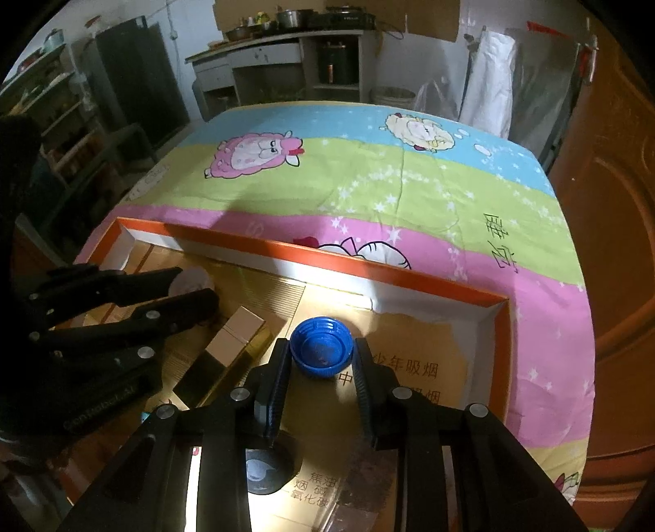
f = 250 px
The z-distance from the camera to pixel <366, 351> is 105 millimeters.
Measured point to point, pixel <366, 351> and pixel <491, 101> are 1188 millimeters apart.
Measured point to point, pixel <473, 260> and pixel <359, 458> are 145 millimeters apart.
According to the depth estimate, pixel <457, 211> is 181 millimeters from the camera.
